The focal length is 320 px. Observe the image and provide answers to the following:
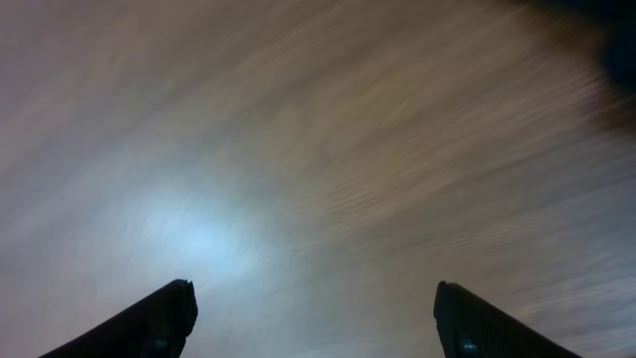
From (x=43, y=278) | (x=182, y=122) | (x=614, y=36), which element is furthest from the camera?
(x=43, y=278)

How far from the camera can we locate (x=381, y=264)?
8.37 inches

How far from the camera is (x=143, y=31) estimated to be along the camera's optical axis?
0.27 m

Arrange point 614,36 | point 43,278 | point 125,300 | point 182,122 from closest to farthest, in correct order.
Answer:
1. point 614,36
2. point 182,122
3. point 125,300
4. point 43,278

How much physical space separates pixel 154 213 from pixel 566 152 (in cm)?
29.3

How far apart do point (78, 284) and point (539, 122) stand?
0.39 meters

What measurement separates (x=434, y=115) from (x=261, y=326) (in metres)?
0.19

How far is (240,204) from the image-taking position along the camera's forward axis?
24.3 centimetres

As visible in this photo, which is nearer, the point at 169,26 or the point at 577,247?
the point at 577,247

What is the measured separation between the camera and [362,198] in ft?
0.71

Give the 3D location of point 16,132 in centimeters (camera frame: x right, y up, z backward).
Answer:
(-29.8, 4.5, -31.8)

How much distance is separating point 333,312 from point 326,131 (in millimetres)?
125

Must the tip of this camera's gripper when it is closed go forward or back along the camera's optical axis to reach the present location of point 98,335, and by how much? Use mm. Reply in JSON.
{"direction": "back", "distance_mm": 35}

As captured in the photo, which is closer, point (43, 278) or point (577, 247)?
point (577, 247)

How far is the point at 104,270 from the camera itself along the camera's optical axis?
28.7 cm

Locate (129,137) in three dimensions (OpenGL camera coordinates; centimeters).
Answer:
(-15.9, 3.4, -27.5)

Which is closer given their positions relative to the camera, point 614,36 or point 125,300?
point 614,36

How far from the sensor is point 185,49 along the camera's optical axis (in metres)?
0.26

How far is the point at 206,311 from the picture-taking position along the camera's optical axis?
0.26 m

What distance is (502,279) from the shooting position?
19.1cm

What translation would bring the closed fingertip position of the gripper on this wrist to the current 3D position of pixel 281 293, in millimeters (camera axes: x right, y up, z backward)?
(-24, -50, -140)

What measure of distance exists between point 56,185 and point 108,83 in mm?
114

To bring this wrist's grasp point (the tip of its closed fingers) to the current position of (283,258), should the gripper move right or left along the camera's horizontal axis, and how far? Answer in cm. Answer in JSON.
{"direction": "left", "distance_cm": 2.2}

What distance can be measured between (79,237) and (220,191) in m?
0.16

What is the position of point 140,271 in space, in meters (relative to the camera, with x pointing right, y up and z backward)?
(-0.150, -0.081, -0.275)

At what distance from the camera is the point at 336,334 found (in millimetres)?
223

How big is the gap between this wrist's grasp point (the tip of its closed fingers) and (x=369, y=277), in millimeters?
130
